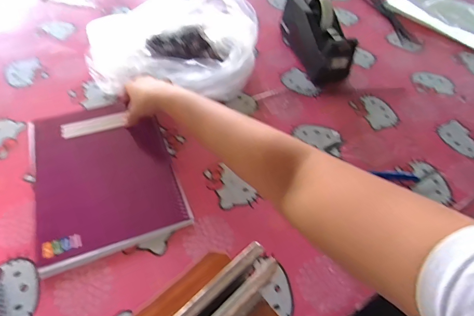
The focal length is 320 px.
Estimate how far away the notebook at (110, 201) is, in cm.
48.7
